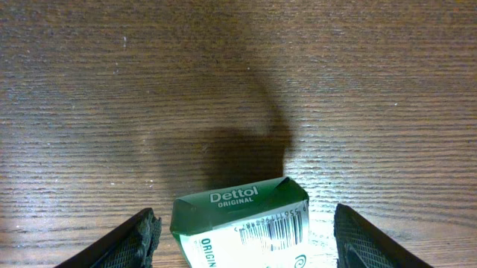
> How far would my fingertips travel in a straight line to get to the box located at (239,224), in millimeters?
7 millimetres
